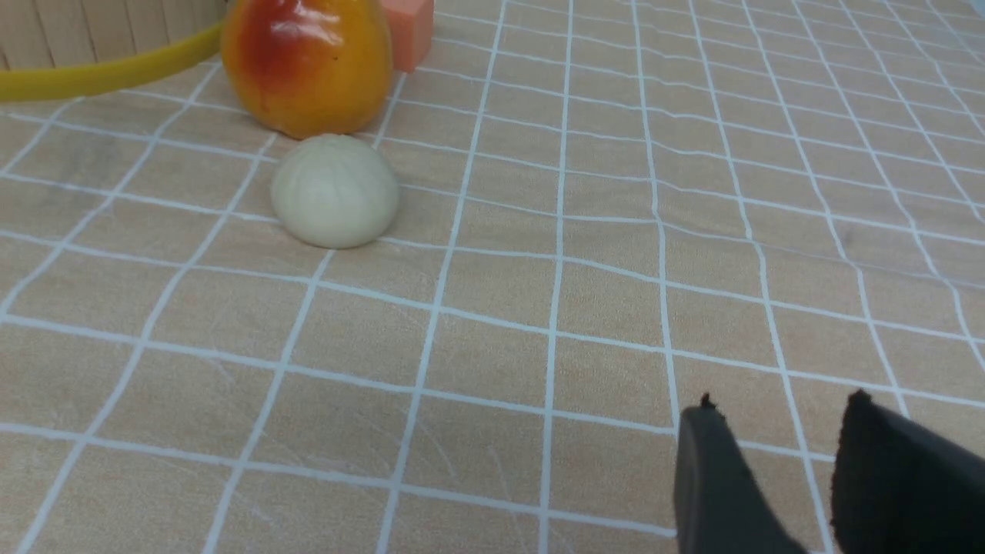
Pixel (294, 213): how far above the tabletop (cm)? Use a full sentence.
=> Pixel (294, 213) is 1.8cm above the tabletop.
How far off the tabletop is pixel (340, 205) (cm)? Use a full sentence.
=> Relative to the tabletop, the height of pixel (340, 205) is 2.5cm.
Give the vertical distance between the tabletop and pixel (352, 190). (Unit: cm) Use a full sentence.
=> Pixel (352, 190) is 2.9cm above the tabletop.
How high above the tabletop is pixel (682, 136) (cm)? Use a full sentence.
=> Relative to the tabletop, the height of pixel (682, 136) is 0.0cm.
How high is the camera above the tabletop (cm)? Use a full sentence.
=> The camera is 20.5cm above the tabletop.
